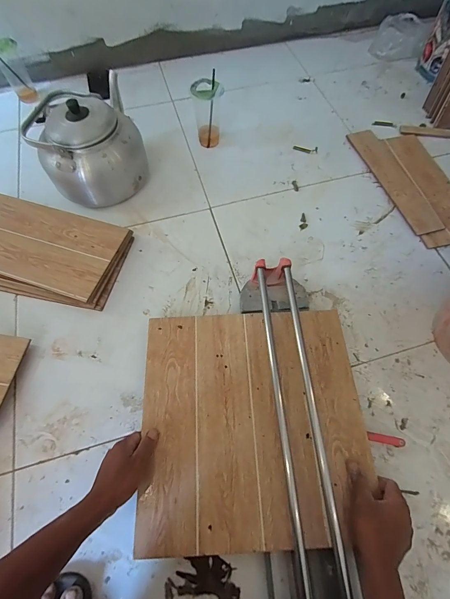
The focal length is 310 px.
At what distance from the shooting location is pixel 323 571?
47.2 cm

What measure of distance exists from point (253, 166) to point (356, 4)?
0.915 metres

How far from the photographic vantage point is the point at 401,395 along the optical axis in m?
0.605

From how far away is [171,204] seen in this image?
0.846 m

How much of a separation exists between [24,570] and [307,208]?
2.812 ft

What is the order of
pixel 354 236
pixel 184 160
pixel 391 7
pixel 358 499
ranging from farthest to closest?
pixel 391 7 > pixel 184 160 > pixel 354 236 > pixel 358 499

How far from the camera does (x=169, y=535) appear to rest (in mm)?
477

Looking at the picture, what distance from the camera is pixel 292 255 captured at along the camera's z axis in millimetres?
756

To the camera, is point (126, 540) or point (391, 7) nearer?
point (126, 540)

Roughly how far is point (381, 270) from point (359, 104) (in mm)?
661

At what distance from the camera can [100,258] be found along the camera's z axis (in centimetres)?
69.3

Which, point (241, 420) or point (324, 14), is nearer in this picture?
point (241, 420)

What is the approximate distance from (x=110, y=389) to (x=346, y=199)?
29.64 inches

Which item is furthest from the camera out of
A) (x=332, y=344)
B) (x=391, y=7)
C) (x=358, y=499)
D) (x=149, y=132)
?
(x=391, y=7)

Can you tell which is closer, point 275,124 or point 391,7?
point 275,124

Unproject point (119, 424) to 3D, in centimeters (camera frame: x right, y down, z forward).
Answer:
(-19.9, 23.6, 58.4)

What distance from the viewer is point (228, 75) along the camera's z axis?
3.566ft

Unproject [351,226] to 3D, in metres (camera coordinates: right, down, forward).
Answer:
(0.326, -0.189, 0.798)

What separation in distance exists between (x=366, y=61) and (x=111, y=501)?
1558mm

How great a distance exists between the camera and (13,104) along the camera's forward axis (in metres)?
1.063

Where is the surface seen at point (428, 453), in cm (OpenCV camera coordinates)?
(36.7, 27.8, 55.7)

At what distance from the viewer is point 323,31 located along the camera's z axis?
1250 millimetres

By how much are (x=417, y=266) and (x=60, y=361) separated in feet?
2.746
